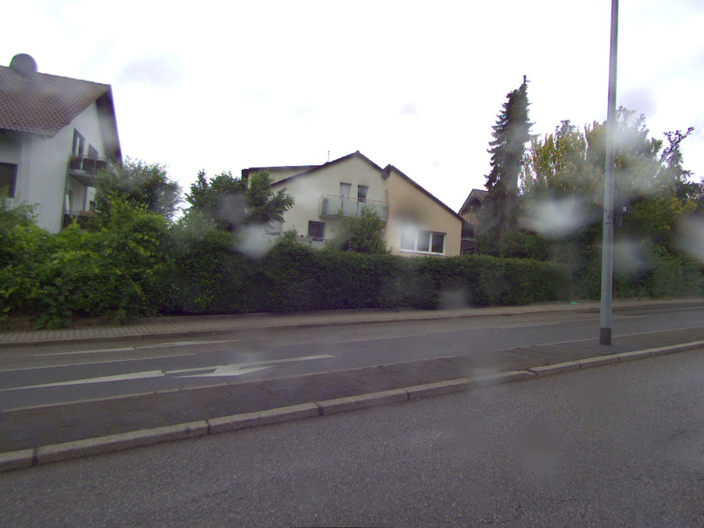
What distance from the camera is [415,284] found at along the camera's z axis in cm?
1814

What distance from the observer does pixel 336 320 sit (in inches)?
546

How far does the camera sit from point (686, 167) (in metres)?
34.1

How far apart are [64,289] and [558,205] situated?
28172 mm

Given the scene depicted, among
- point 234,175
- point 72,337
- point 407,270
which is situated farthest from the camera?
point 234,175

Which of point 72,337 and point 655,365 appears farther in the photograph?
point 72,337

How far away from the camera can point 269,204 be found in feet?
78.8

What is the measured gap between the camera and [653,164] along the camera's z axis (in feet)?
90.9

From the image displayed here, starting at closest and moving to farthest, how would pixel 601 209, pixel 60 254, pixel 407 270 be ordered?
pixel 601 209 → pixel 60 254 → pixel 407 270

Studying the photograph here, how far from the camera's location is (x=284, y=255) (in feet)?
49.2

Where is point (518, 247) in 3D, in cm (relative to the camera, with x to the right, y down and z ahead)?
(1091, -101, 2870)

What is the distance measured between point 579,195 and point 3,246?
27.9m

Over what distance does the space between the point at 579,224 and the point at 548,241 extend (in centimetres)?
179

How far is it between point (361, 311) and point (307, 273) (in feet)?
8.01

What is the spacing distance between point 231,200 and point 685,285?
109ft

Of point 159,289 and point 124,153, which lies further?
point 124,153

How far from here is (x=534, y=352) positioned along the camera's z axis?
301 inches

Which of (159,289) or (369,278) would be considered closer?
(159,289)

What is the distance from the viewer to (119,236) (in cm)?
1250

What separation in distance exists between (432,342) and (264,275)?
7.17 metres

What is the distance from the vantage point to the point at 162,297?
42.0 feet

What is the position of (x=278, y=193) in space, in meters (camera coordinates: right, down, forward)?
(-4.17, -3.79, 24.36)

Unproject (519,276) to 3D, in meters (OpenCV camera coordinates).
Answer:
(8.39, 0.59, 21.96)
